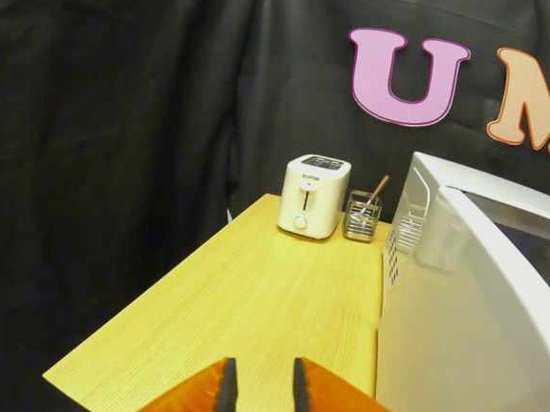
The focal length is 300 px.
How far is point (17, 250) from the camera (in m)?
0.35
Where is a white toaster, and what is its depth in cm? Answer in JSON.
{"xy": [313, 196], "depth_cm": 59.5}
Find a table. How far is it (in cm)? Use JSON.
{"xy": [250, 290], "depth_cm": 45.0}
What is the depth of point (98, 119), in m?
0.44
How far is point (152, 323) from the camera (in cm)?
34.7
